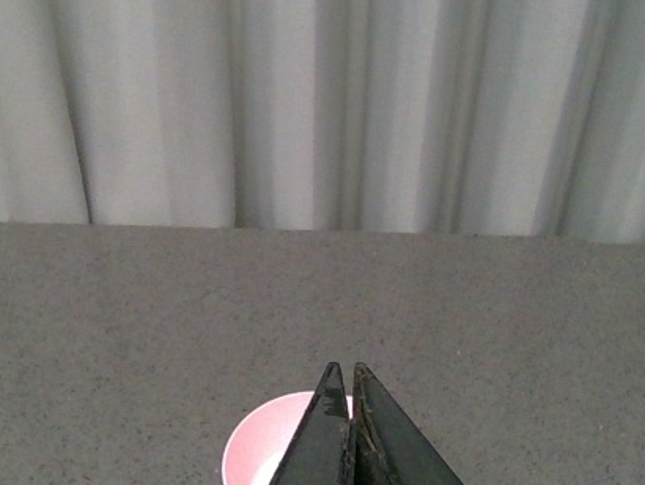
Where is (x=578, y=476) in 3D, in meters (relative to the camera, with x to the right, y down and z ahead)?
(0.177, 0.162, 0.447)

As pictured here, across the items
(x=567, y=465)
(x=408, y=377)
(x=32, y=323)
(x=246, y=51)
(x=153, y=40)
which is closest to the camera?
(x=567, y=465)

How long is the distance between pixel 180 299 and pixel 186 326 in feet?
0.138

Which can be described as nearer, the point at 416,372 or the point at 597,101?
the point at 416,372

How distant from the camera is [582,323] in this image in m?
0.602

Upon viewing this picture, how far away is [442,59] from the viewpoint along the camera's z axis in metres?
0.652

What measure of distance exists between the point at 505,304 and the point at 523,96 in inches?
8.97

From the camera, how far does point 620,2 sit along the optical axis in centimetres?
65.4

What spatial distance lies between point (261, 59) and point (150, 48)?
116mm

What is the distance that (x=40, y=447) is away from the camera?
44.0 cm

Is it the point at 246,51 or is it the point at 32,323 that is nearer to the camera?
the point at 32,323

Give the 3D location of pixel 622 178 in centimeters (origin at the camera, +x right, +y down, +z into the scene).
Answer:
(33.7, -7.2, 72.8)

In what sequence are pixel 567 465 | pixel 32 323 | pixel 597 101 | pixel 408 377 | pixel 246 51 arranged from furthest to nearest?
1. pixel 597 101
2. pixel 246 51
3. pixel 32 323
4. pixel 408 377
5. pixel 567 465

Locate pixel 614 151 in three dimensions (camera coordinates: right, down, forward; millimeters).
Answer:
(327, -102, 724)

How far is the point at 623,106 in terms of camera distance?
697 mm

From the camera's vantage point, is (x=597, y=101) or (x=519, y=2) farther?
(x=597, y=101)

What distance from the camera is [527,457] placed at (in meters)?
0.459

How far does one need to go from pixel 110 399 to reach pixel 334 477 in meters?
0.454

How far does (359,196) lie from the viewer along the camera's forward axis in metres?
0.758

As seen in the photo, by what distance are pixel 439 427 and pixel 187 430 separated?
0.619ft

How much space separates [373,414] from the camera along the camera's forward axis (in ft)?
0.285

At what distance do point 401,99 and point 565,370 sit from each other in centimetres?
32.0

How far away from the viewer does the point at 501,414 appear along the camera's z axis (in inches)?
19.47
